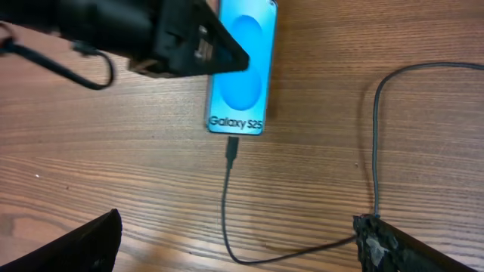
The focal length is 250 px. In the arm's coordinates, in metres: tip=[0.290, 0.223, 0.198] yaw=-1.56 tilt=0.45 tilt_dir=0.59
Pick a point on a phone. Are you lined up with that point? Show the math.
Phone: pixel (237, 94)
Where the gripper would land: (284, 155)
Offset right in the image: about -0.052 m
Offset up in the image: about 0.072 m
Image right, in the arm's axes = (cos(yaw), sin(yaw)) = (cos(-1.56), sin(-1.56)) = (0.011, -1.000)
Image up, in the arm's axes = (-sin(yaw), cos(yaw)) = (1.000, 0.011)
Move = offset right * image right + offset up * image up = -0.052 * (0.011, -1.000) + 0.072 * (1.000, 0.011) = (0.071, 0.053) m
Goal = tip + move = (0.290, 0.223) + (0.071, 0.053) = (0.361, 0.276) m
Length of the move = sqrt(0.071^2 + 0.053^2) = 0.089 m
Lined up (within 0.02 m)? 0.089 >= 0.02, so no
